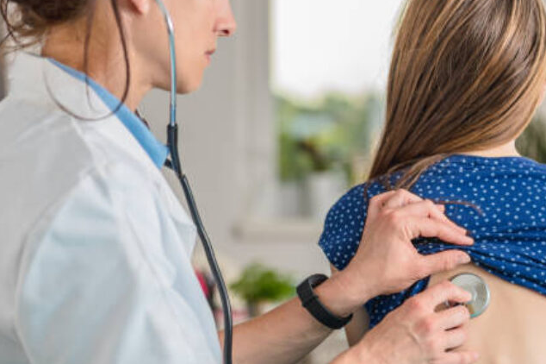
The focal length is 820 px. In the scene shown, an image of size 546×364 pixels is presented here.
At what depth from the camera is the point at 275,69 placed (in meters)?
3.46

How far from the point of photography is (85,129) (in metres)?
0.80

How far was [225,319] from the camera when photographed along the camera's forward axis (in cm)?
94

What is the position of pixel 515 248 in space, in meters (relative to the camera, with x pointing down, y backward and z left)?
(0.09, -1.06, -0.32)

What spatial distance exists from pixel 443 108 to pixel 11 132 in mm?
610

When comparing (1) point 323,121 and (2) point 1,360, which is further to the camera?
(1) point 323,121

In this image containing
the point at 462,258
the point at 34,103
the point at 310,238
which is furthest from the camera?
the point at 310,238

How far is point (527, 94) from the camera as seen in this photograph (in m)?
1.15

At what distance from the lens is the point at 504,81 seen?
113 centimetres

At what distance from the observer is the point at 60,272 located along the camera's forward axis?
2.38ft

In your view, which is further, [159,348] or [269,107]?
[269,107]

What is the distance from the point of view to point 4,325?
772 mm

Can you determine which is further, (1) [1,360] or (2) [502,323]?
(2) [502,323]

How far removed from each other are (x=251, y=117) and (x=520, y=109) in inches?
91.6

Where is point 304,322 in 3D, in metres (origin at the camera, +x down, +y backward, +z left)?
(0.19, -1.11, -0.04)

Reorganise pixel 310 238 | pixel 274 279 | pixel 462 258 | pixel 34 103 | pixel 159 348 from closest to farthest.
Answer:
1. pixel 159 348
2. pixel 34 103
3. pixel 462 258
4. pixel 274 279
5. pixel 310 238

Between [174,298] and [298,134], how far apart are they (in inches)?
108

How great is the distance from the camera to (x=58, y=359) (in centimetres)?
74

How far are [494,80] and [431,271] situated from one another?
302mm

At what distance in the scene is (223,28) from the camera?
0.96 m

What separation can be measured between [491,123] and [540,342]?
0.30m

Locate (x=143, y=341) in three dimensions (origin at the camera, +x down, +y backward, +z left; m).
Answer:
(0.14, -0.72, 0.11)

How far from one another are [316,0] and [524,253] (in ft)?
8.18
